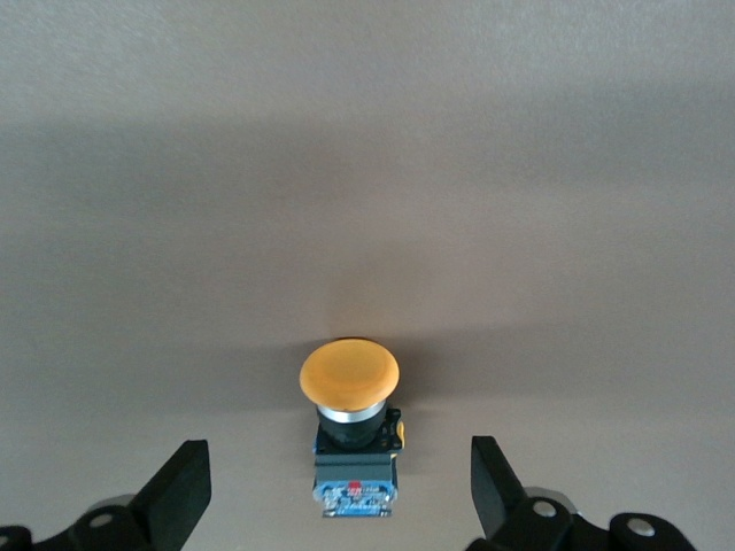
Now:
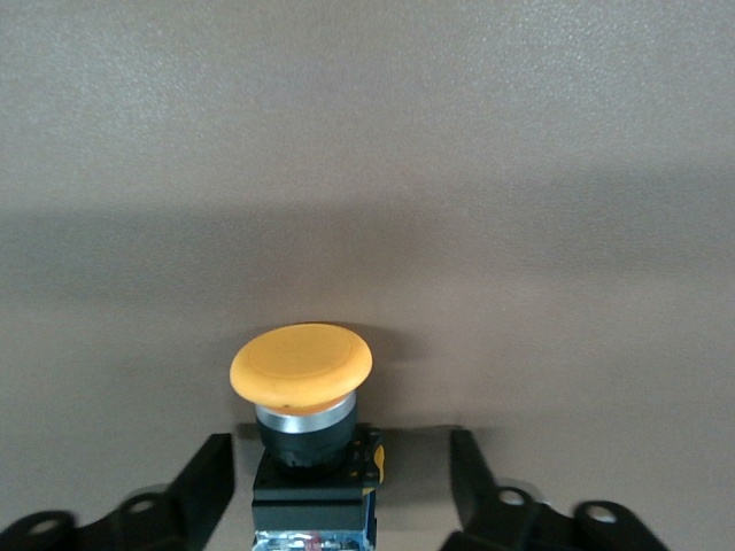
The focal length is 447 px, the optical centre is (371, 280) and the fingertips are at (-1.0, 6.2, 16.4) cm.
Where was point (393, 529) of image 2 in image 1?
[407, 473]
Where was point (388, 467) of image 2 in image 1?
[405, 433]
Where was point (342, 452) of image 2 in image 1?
[376, 431]
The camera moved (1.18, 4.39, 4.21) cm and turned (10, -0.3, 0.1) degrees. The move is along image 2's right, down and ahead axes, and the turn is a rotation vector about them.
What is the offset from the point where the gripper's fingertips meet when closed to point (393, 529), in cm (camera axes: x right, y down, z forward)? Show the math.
Same point in image 1: (407, 473)
Lens distortion: small
Corrected for the turn = (407, 473) rotated by (-10, 0.3, -0.1) degrees = (413, 574)
Shift in y = 574 - 529 = 45 px
Pixels from centre = 574 - 280 = 294 px
Depth = (focal length · move down - pixels from centre · move ahead) / shift = (447 · 4.39 - 294 · 4.21) / 45 = (1962.33 - 1237.74) / 45 = 724.59 / 45 = 16.1 cm
Right of the camera = (x - centre x) · depth / focal length = (393 - 371) · 16.1 / 447 = 0.8 cm
Down from the camera = (y - centre y) · depth / focal length = (529 - 280) · 16.1 / 447 = 9.0 cm
From the fingertips = (right, down, depth) - fingertips = (0.8, 9.0, 16.1) - (-1.0, 6.2, 16.4) = (1.8, 2.8, -0.3) cm
Would the fingertips close on that exact spot? no
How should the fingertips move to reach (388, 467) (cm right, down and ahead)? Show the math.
Same point in image 1: (405, 433)
Lens distortion: small
Corrected for the turn = (405, 433) rotated by (-10, 0.3, -0.1) degrees = (411, 527)
Shift in y = 527 - 467 = 60 px
Pixels from centre = 527 - 280 = 247 px
Depth = (focal length · move down - pixels from centre · move ahead) / shift = (447 · 4.39 - 247 · 4.21) / 60 = (1962.33 - 1039.87) / 60 = 922.46 / 60 = 15.4 cm
Right of the camera = (x - centre x) · depth / focal length = (388 - 371) · 15.4 / 447 = 0.6 cm
Down from the camera = (y - centre y) · depth / focal length = (467 - 280) · 15.4 / 447 = 6.4 cm
From the fingertips = (right, down, depth) - fingertips = (0.6, 6.4, 15.4) - (-1.0, 6.2, 16.4) = (1.6, 0.2, -1.0) cm
Would the fingertips close on that exact spot? yes
